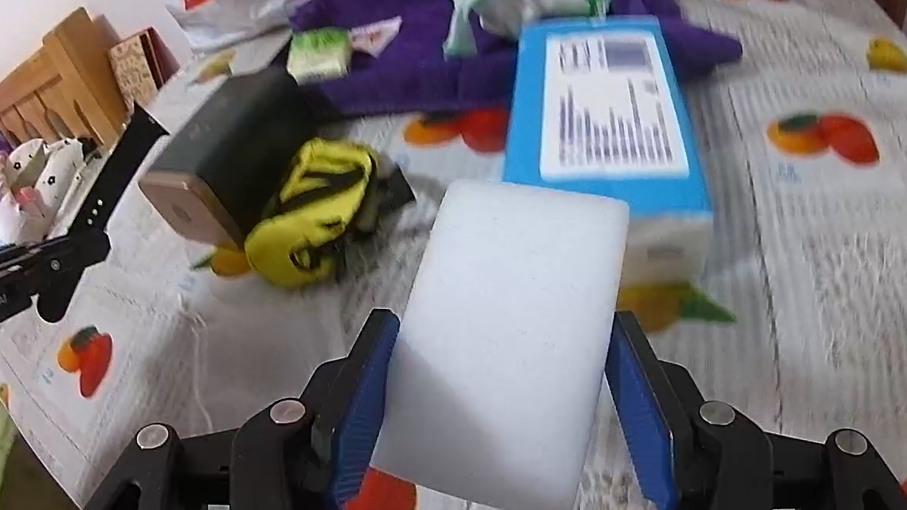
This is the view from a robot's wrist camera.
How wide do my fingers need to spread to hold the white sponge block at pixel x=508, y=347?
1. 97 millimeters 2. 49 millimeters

2. 49 millimeters

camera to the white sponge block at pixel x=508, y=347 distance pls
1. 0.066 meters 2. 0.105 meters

2. 0.105 meters

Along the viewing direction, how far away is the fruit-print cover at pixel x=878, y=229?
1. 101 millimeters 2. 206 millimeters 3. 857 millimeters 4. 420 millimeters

2. 206 millimeters

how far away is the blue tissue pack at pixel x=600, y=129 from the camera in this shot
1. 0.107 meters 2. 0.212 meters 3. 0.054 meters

2. 0.212 meters

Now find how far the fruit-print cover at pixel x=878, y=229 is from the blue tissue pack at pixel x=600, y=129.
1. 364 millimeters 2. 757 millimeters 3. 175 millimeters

3. 175 millimeters

